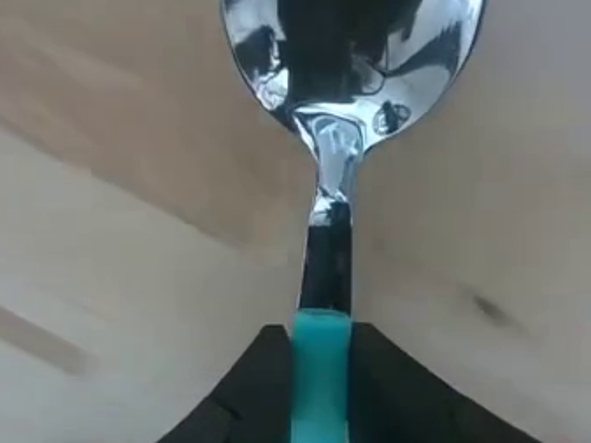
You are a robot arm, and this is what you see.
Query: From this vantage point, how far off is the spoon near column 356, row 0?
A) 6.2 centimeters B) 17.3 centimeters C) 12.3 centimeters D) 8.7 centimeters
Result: D
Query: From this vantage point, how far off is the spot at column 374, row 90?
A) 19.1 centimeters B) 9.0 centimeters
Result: B
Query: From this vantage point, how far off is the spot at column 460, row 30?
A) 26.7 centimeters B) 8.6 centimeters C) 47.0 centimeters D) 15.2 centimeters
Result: B
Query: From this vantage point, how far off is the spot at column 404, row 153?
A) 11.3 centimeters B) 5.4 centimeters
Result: A
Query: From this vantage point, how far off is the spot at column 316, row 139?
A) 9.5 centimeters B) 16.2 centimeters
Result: A
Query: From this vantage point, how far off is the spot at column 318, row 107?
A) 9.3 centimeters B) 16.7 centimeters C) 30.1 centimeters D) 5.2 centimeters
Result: A
